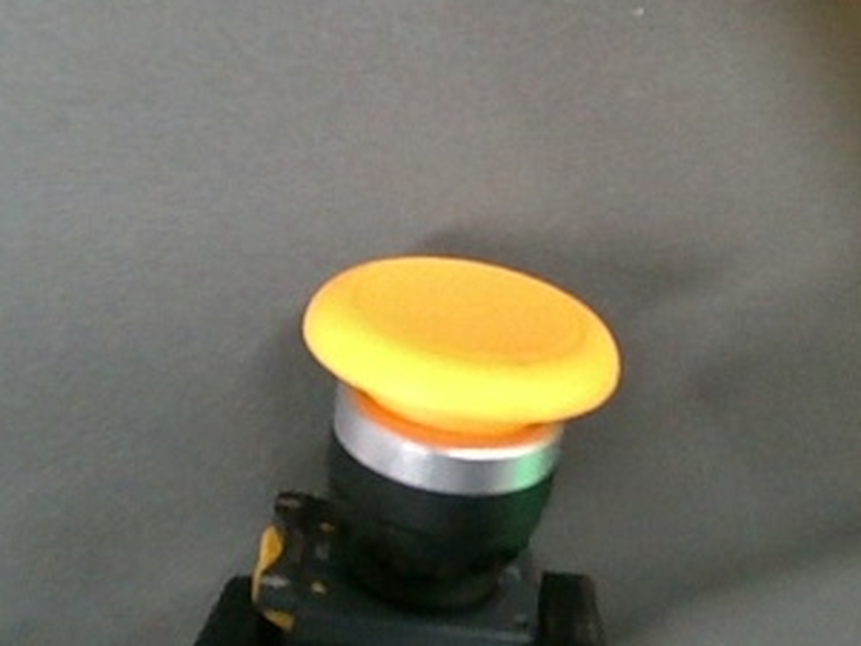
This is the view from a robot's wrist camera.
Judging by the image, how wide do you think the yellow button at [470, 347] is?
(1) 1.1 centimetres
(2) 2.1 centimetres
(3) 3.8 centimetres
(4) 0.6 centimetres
(3)
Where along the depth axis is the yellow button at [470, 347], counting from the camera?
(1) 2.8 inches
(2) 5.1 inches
(2)
